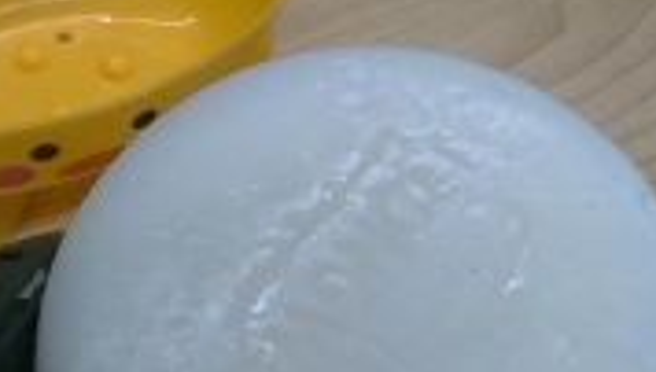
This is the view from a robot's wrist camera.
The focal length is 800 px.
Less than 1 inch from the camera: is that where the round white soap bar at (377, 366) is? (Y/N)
N

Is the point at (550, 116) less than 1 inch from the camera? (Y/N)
N

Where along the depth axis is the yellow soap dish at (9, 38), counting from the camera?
about 7.8 inches

